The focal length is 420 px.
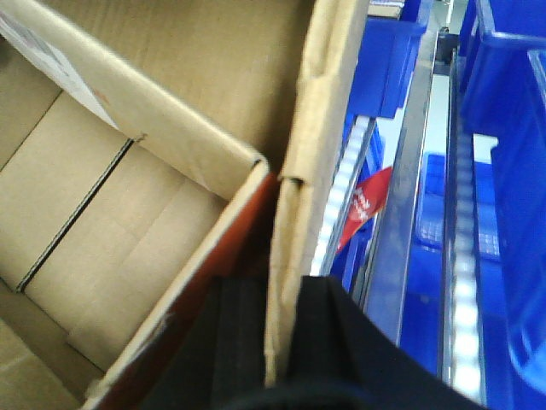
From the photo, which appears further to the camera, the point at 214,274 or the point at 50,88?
the point at 50,88

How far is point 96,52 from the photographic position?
14.4 centimetres

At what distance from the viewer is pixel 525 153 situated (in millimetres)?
482

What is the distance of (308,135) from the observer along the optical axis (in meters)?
0.099

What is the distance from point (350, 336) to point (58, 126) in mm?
310

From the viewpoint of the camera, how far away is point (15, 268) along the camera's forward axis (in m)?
0.293

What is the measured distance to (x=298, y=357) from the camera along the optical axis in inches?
3.17

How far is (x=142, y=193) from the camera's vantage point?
29.5 centimetres

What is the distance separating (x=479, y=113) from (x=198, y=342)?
673mm

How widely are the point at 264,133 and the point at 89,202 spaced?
0.133m

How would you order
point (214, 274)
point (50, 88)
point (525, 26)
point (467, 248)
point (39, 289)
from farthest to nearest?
point (525, 26) → point (467, 248) → point (50, 88) → point (39, 289) → point (214, 274)

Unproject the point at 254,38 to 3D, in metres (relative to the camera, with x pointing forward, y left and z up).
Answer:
(0.305, 0.013, 0.111)

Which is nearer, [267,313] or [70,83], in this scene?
[267,313]

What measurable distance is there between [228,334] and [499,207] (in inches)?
21.01

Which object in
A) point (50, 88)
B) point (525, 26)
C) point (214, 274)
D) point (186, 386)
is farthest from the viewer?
point (525, 26)

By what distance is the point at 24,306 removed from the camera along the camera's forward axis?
0.902 feet

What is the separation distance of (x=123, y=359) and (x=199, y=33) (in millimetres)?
255

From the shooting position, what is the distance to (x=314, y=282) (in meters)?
0.103

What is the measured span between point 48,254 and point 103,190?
0.056 m

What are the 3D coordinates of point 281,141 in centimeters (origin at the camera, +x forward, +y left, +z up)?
(29.3, -0.7, 3.5)

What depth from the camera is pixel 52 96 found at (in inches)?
13.02

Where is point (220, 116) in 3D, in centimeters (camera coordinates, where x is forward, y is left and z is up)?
(29.9, 3.6, 5.3)
